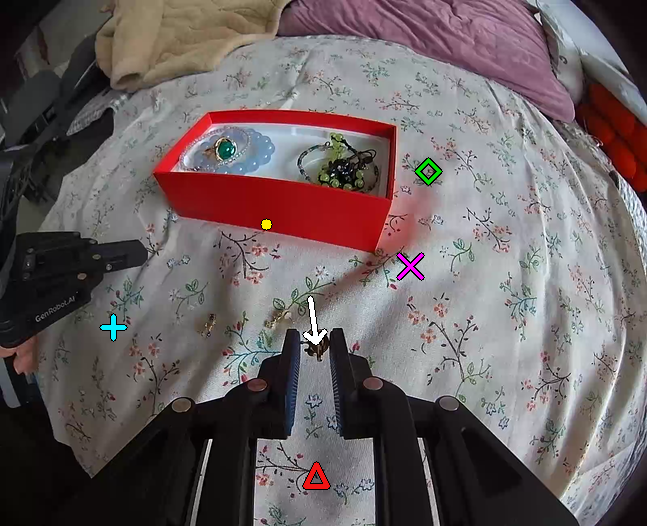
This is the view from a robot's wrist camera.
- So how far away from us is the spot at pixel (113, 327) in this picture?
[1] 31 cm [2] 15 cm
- [2] 15 cm
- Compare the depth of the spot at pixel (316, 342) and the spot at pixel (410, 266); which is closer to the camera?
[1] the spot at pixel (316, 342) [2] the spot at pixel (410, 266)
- [1] the spot at pixel (316, 342)
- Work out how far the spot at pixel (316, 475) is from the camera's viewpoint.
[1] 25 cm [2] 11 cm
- [2] 11 cm
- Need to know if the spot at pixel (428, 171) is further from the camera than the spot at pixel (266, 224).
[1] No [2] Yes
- [2] Yes
